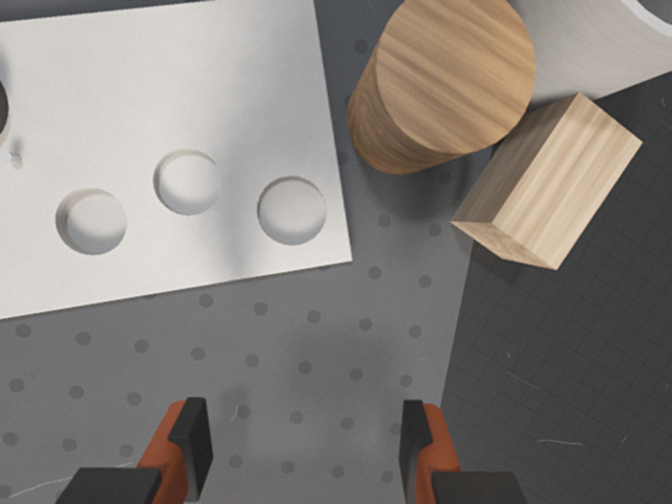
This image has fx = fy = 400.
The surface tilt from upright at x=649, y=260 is 90°.
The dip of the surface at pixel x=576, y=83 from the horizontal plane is 90°.
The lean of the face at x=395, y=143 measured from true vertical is 0°.
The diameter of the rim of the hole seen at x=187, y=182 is 2.9 centimetres.
